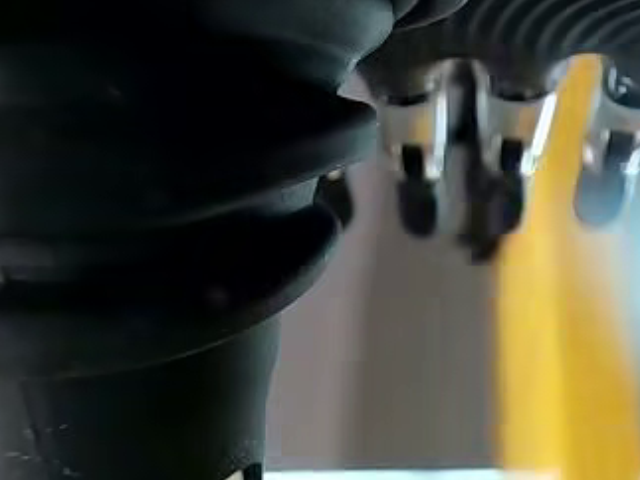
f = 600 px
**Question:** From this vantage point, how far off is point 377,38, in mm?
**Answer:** around 69 millimetres

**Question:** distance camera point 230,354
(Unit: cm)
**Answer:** around 7.5 centimetres

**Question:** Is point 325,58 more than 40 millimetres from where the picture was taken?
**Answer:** yes

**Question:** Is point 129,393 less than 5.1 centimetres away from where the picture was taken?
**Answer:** no

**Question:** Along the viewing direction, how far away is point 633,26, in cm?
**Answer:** around 9.0 centimetres

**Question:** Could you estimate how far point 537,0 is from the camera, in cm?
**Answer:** around 8.6 centimetres

